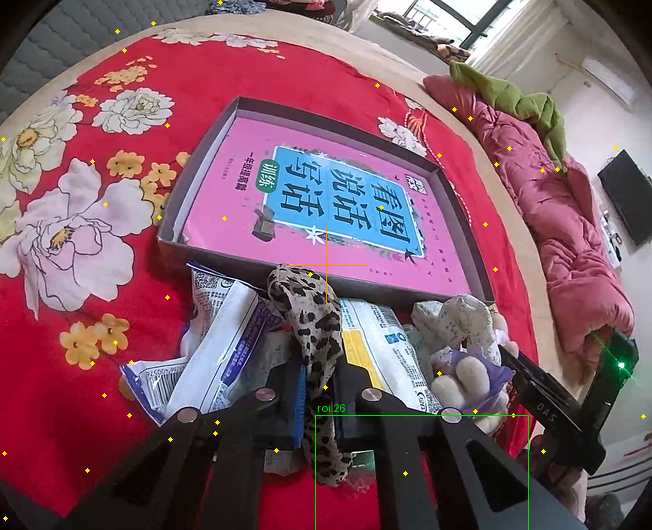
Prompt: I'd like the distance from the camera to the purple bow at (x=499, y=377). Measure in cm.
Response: 13.0 centimetres

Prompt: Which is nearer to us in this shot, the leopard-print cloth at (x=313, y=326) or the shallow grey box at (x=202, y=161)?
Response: The leopard-print cloth

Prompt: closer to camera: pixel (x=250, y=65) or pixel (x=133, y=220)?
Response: Pixel (x=133, y=220)

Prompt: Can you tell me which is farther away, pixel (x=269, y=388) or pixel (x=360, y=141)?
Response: Pixel (x=360, y=141)

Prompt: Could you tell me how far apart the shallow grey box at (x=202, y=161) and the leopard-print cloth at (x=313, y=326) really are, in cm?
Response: 17.6 centimetres

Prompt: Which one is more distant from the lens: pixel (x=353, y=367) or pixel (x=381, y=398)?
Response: Pixel (x=353, y=367)

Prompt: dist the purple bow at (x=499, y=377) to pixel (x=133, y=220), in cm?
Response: 28.3 centimetres

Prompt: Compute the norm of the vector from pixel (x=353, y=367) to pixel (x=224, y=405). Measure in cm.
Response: 5.7 centimetres

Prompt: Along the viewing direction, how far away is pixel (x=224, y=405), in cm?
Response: 8.9 centimetres

